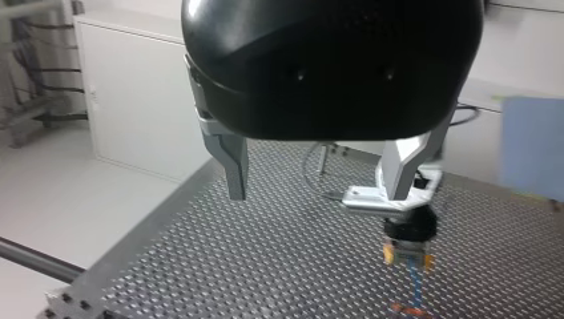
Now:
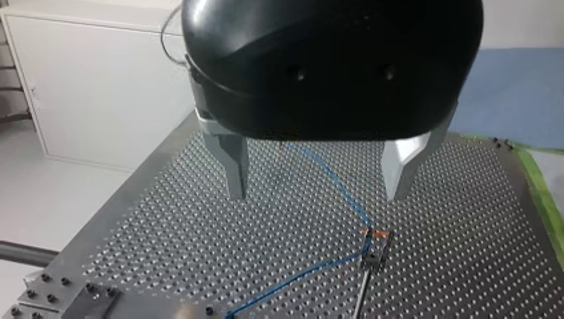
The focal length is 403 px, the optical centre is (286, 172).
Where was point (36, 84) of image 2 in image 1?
[96, 88]
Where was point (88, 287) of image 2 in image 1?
[105, 315]
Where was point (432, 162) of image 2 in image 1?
[481, 220]
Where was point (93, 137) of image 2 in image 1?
[142, 144]
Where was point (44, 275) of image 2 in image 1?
[65, 295]
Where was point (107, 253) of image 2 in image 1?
[129, 279]
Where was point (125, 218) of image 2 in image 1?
[153, 243]
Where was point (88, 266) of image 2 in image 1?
[109, 291]
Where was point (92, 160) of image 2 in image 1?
[138, 165]
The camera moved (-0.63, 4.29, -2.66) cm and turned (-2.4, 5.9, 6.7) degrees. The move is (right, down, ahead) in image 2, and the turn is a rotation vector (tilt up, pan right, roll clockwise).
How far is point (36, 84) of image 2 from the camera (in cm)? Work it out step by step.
Same point in image 1: (96, 88)
Lens distortion: small
Without the rotation = (96, 88) rotated by (2.4, -5.9, -6.7) degrees = (30, 92)
Shift in y = 92 - 84 = 8 px, too small to triangulate
Depth by eye: about 176.2 cm
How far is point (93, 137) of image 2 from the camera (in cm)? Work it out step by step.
Same point in image 1: (142, 144)
Lens distortion: small
Without the rotation = (142, 144) rotated by (2.4, -5.9, -6.7) degrees = (89, 146)
Shift in y = 146 - 137 = 9 px, too small to triangulate
Depth by eye: about 187.5 cm
